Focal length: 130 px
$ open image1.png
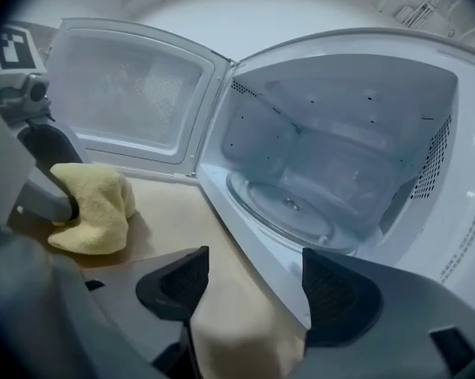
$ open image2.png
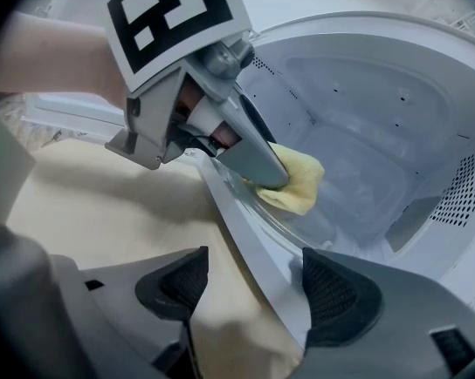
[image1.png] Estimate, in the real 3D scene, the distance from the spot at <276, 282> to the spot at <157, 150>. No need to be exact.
It comes to 26 cm.
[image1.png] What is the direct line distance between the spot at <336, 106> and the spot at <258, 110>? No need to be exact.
About 15 cm.
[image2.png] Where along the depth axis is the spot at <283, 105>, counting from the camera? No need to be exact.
Roughly 23 cm.
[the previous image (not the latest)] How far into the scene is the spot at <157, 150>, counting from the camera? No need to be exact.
I'd say 21 cm.
